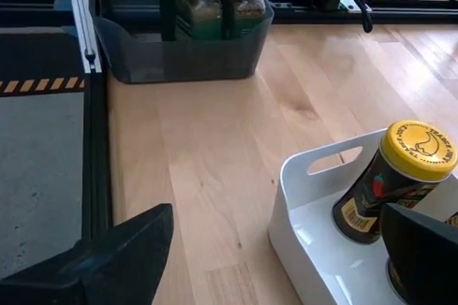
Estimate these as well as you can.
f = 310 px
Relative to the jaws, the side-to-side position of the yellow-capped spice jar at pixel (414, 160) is 9.3 cm to the right.
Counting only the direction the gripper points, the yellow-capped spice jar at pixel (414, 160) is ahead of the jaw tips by 8.4 cm.
